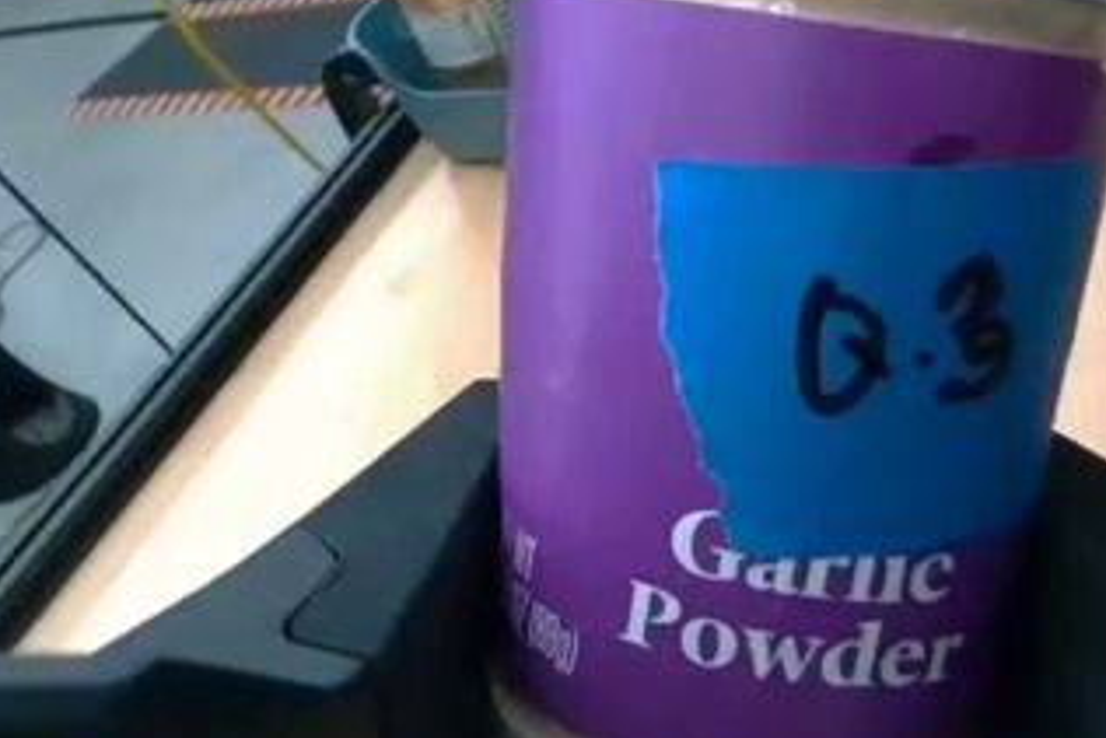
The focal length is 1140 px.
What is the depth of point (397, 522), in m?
0.075
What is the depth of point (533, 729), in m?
0.079
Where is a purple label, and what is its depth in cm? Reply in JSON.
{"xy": [806, 187], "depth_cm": 6.6}
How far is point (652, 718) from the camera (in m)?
0.074
